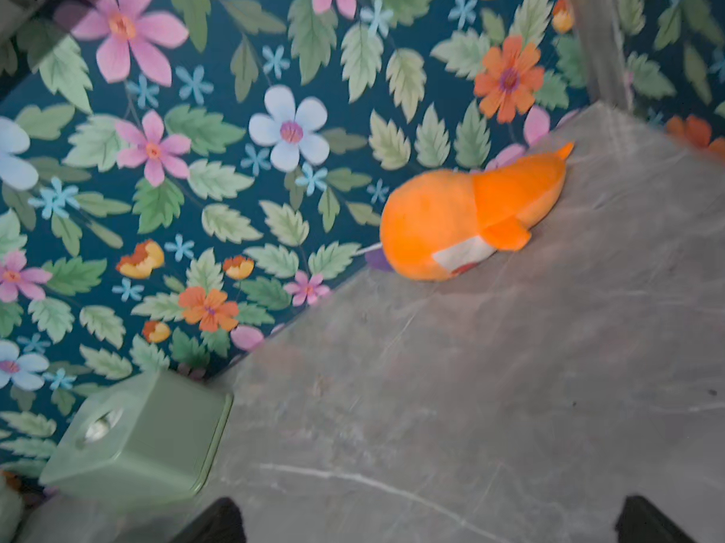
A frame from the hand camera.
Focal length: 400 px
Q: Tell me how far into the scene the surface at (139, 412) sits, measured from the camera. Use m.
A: Roughly 0.476 m from the viewpoint.
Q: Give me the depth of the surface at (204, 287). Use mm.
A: 571 mm from the camera.
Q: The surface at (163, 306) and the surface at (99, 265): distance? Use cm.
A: Estimated: 8.4 cm.
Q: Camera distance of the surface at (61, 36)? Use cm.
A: That's 40.3 cm.
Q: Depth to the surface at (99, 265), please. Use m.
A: 0.539 m, roughly.
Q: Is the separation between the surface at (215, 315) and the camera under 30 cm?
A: No
